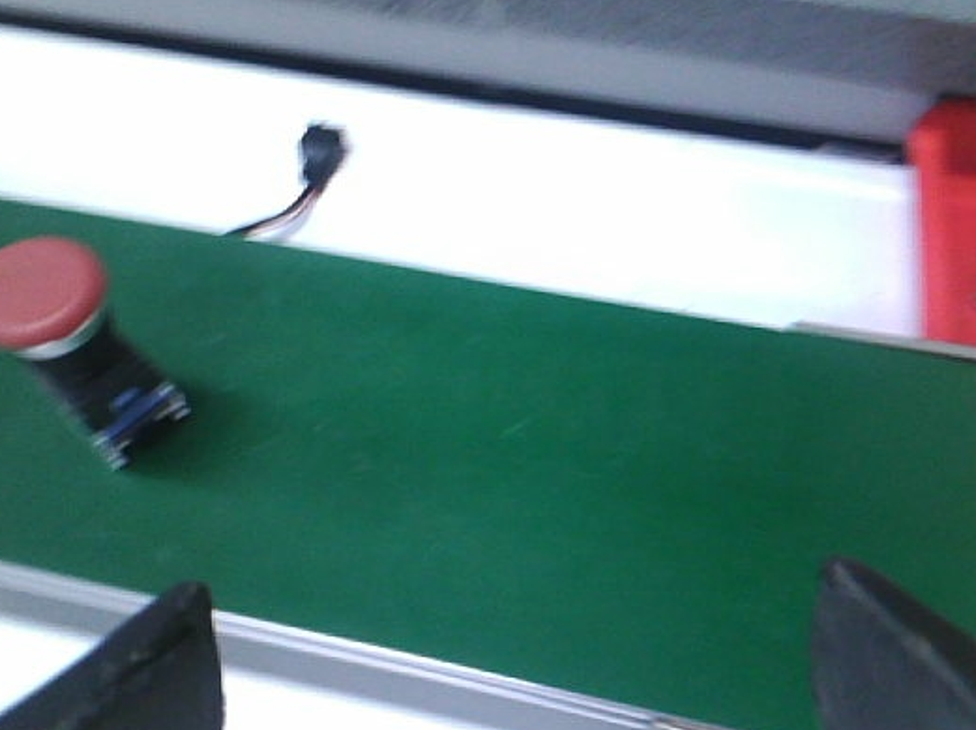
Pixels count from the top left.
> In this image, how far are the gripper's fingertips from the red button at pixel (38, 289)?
About 19.7 cm
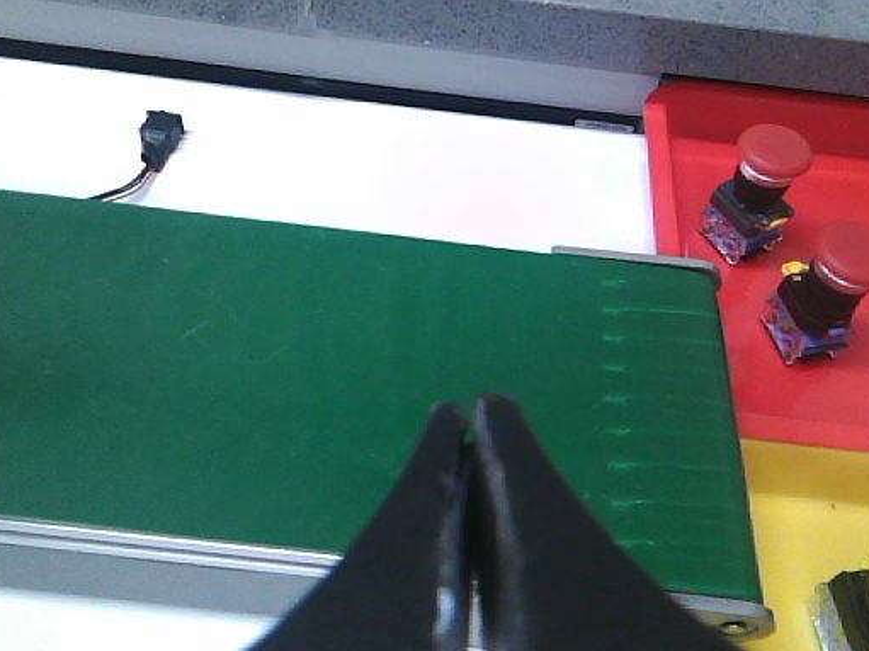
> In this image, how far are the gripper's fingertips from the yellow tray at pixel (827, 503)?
About 32.5 cm
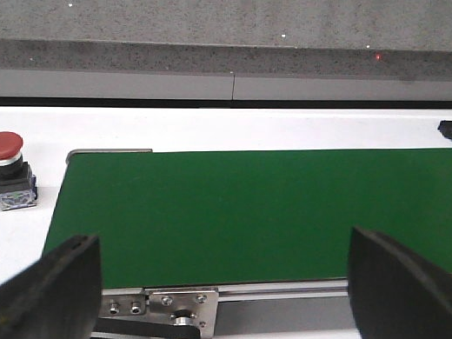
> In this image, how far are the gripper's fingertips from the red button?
About 35.8 cm
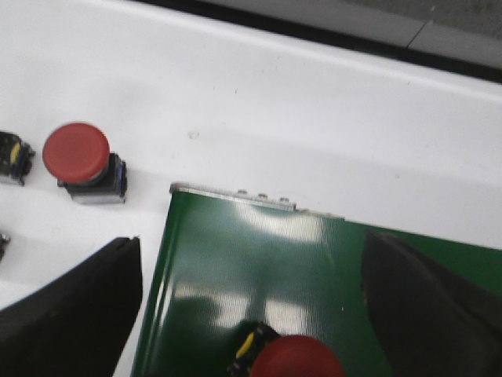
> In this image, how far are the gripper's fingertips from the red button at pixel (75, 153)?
About 16.4 cm
